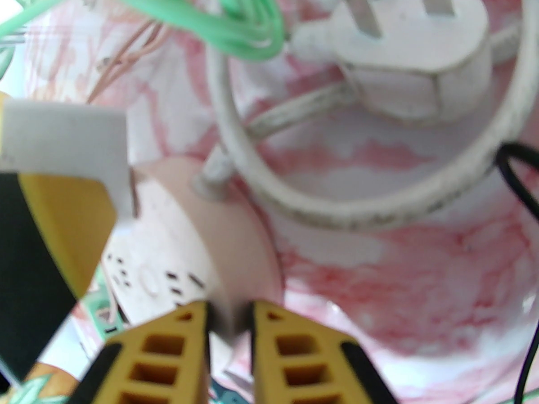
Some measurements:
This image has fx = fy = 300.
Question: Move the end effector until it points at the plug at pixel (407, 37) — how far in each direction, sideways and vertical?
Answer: Right 0.039 meters, up 0.087 meters.

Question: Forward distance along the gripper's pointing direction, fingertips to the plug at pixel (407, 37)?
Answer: 0.006 meters.

